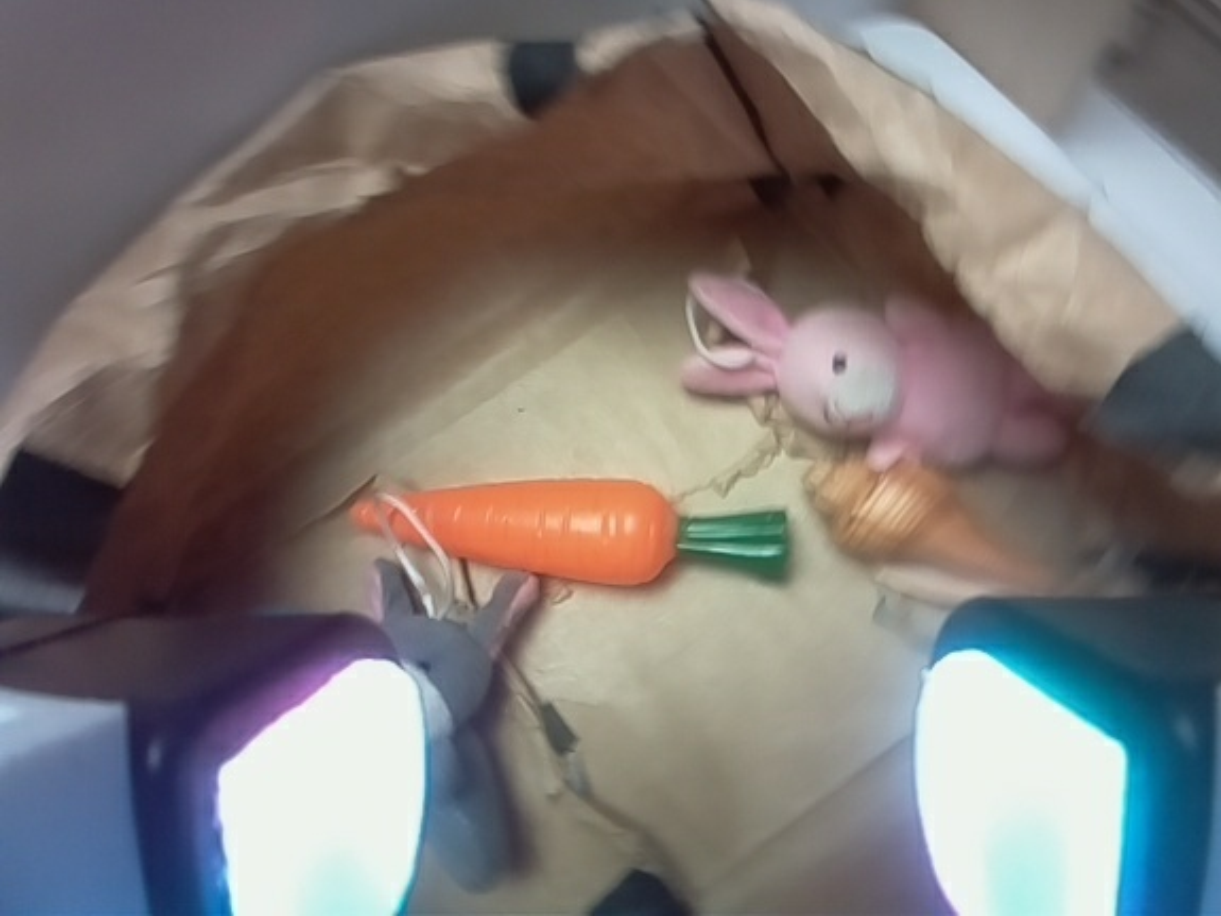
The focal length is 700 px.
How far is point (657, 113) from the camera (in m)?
0.150
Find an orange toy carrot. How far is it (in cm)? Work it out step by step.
Location: (597, 532)
Opposite edges: (420, 519), (786, 543)
Size in pixels = √((786 - 420)² + (543 - 519)²) = 367 px
True size ≈ 10.7 cm
Depth = focal length × true size / size in pixels = 700 × 10.7 / 367 = 20.4 cm
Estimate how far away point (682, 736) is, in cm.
19.4
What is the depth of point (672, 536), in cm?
19.7
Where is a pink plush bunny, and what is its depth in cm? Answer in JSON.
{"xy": [922, 383], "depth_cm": 18.2}
